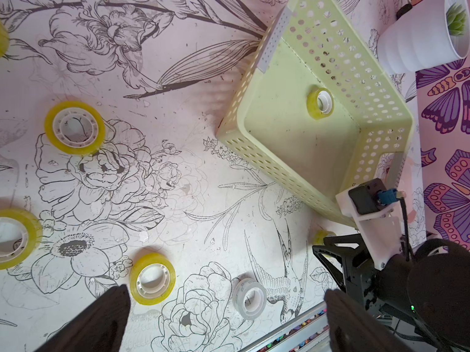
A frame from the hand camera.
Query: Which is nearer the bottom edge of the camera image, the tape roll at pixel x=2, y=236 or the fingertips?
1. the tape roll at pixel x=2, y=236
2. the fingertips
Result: 2
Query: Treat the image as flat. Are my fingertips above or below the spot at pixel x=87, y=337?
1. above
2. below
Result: 1
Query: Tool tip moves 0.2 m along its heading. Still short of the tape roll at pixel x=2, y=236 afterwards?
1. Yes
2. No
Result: 2
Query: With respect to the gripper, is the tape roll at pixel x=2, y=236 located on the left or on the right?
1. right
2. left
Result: 2
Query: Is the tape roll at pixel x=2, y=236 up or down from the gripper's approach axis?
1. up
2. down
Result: 2
